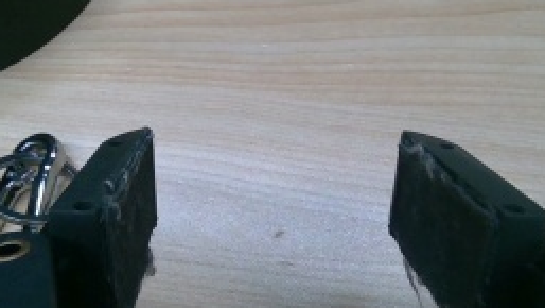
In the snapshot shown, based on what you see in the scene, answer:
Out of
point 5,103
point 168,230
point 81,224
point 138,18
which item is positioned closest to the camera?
point 81,224

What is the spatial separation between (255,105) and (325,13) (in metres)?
0.05

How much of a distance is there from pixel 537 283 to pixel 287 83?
0.360 ft

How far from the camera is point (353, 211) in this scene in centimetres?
13.9

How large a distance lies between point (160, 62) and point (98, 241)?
116mm

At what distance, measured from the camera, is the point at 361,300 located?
4.91 inches

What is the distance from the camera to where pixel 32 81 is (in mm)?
167

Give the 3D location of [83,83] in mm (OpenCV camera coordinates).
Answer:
(-70, -26, 166)

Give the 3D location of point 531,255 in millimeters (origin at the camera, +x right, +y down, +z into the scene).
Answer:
(38, 15, 71)

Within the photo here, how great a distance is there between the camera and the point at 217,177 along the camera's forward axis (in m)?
0.14

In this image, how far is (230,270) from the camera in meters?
0.13

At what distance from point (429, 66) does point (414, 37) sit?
15 millimetres

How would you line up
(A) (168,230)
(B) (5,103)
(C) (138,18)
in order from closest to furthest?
(A) (168,230) → (B) (5,103) → (C) (138,18)

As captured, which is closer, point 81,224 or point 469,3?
point 81,224

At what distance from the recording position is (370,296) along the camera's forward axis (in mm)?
126

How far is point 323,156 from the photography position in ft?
0.49

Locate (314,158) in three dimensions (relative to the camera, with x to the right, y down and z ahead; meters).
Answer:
(0.013, 0.001, 0.149)

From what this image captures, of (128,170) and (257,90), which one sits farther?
(257,90)

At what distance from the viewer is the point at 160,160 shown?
0.15m

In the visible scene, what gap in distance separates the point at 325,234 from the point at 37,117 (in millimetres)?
107

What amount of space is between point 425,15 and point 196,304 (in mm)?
139

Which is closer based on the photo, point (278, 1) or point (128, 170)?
point (128, 170)

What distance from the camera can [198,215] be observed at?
0.451ft
